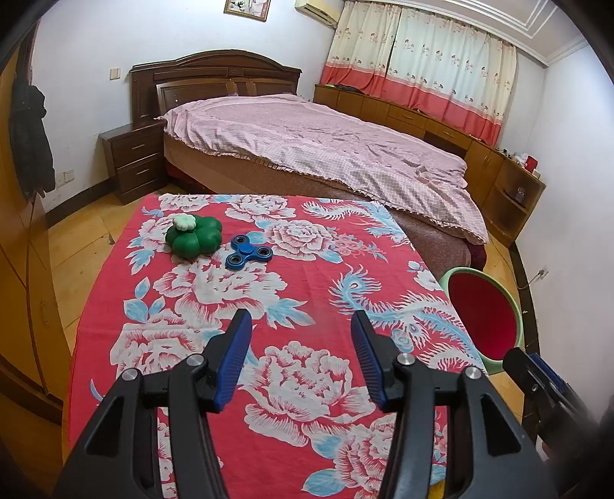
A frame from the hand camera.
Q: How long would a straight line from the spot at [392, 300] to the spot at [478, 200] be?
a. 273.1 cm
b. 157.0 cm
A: a
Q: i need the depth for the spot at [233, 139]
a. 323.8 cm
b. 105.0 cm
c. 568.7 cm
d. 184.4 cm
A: b
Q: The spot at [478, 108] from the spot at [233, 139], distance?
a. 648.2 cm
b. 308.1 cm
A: b
